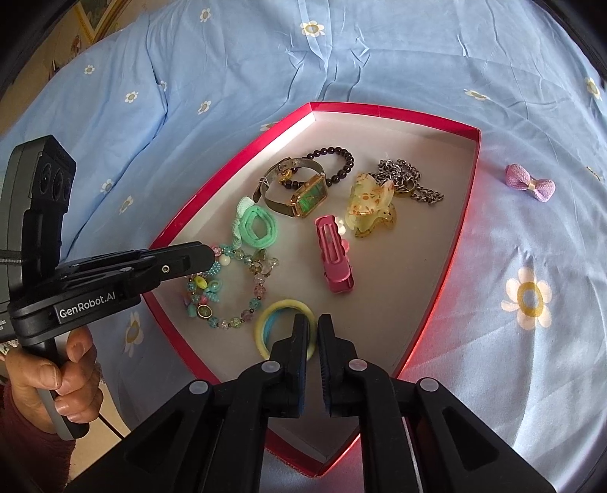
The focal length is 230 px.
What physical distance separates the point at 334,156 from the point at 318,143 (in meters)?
0.04

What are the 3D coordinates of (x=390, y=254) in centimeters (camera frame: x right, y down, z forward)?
(5.3, -0.3, 14.3)

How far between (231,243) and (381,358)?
0.464 ft

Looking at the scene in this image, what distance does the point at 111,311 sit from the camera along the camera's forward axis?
0.07 metres

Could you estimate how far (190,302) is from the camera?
0.523ft

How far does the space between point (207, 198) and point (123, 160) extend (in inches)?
22.07

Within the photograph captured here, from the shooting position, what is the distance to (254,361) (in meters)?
0.13

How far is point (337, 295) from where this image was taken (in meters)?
0.14

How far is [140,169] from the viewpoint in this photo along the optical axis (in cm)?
42.0

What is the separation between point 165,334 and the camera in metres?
0.12

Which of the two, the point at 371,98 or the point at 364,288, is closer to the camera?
the point at 364,288

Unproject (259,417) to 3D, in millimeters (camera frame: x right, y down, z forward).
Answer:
(-14, 44, 54)

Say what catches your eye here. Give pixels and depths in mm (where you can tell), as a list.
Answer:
- pastel beaded bracelet (242, 288)
- chain (410, 178)
- dark bead bracelet (341, 159)
- watch (309, 195): 172 mm
- lilac bow (529, 184)
- red box (466, 197)

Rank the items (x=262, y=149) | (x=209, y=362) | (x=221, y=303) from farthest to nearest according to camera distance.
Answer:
(x=262, y=149), (x=221, y=303), (x=209, y=362)

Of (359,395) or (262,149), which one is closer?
(359,395)

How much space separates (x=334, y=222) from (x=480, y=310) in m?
0.11

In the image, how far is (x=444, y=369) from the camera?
0.311 feet

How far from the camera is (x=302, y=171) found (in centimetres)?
21.2
